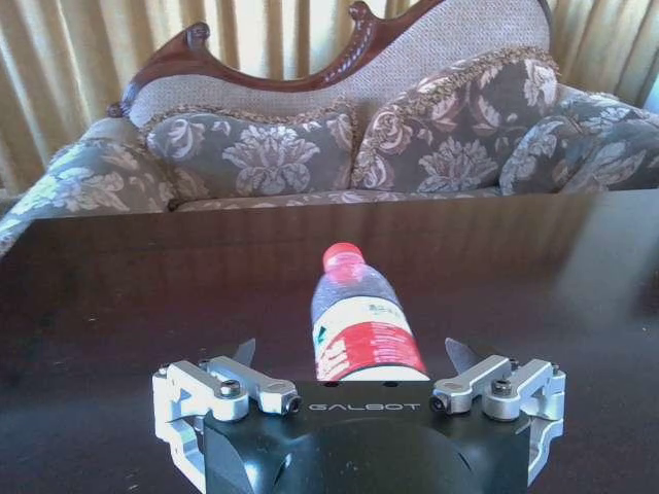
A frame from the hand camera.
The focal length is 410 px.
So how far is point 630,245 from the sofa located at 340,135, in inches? 42.8 in
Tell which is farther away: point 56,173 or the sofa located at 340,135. the sofa located at 340,135
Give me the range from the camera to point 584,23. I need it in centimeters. 215.0 cm
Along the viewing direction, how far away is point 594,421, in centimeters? 26.0 cm
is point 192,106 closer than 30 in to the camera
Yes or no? no
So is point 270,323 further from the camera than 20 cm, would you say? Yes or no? yes
